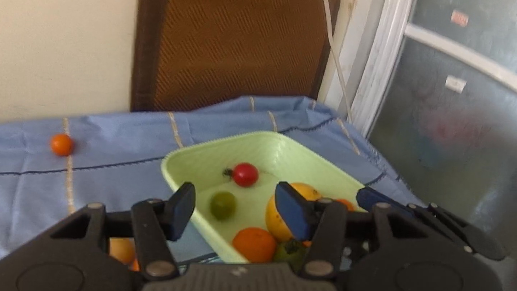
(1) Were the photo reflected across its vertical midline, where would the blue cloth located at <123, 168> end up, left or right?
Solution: Right
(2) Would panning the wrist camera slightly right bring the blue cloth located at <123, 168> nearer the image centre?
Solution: No
